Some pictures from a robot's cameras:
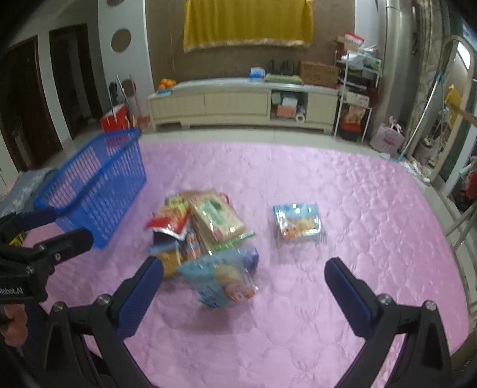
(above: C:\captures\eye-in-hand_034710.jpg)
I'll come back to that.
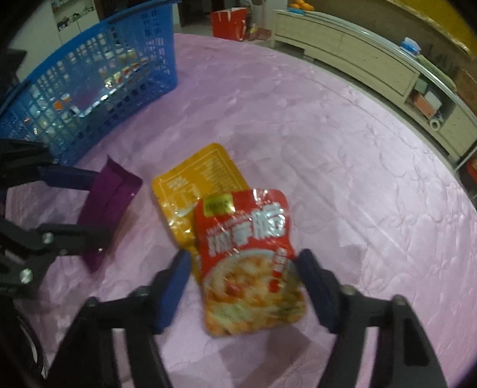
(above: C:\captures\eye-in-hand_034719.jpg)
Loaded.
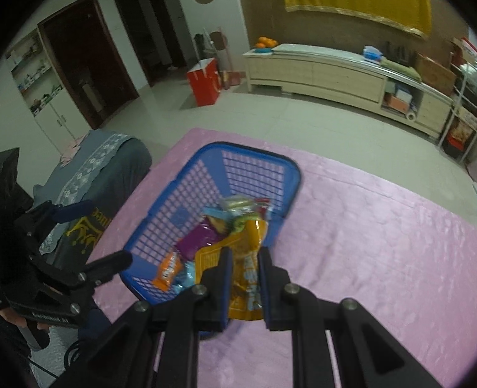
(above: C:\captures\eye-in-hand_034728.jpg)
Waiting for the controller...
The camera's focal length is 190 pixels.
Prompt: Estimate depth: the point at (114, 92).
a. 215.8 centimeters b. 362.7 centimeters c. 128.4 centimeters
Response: a.

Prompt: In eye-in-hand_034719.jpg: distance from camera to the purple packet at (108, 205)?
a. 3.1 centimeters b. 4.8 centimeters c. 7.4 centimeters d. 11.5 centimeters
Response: d.

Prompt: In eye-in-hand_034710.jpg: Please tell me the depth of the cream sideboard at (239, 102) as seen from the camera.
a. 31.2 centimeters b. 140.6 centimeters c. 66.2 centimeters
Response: b.

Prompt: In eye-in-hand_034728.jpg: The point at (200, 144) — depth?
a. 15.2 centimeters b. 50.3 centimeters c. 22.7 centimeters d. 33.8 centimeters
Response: b.

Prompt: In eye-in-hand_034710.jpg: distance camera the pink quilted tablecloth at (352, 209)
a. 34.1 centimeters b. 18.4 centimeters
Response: a.

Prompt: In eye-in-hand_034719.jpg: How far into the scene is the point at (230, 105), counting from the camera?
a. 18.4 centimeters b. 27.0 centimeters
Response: a.

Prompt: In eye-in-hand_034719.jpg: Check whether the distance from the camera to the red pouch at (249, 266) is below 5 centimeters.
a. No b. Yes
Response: a.

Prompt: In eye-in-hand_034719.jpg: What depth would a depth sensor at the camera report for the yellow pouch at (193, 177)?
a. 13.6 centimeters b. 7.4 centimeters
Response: a.

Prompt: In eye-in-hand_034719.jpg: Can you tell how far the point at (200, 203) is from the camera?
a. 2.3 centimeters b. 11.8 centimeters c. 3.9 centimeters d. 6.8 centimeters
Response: b.

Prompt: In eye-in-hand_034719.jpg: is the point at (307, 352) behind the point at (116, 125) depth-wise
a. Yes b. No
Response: b.

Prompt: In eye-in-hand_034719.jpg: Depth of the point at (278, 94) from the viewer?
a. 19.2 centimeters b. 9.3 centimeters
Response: a.

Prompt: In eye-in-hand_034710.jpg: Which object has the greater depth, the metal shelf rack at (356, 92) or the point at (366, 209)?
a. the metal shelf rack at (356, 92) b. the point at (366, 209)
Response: a.

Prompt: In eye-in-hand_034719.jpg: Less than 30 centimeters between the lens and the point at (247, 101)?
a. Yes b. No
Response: a.

